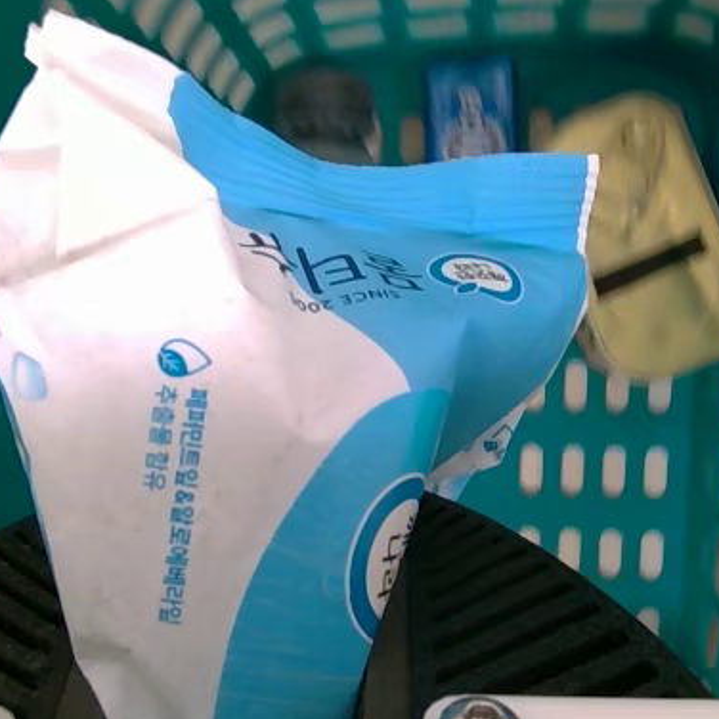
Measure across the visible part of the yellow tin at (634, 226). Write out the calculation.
True size ≈ 10.4 cm
Edges: (594, 106), (683, 373)
Size in the image = √((683 - 594)² + (373 - 106)²) = 281 px
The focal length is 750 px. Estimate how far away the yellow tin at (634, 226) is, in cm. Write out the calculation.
Distance from the camera = focal length · true size / size in the image = 750 · 10.4 / 281 = 27.8 cm
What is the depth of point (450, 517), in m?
0.111
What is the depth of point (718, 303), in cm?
27.2
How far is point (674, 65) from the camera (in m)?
0.295
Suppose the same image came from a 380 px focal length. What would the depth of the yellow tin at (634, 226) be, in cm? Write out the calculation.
Distance from the camera = focal length · true size / size in the image = 380 · 10.4 / 281 = 14.1 cm
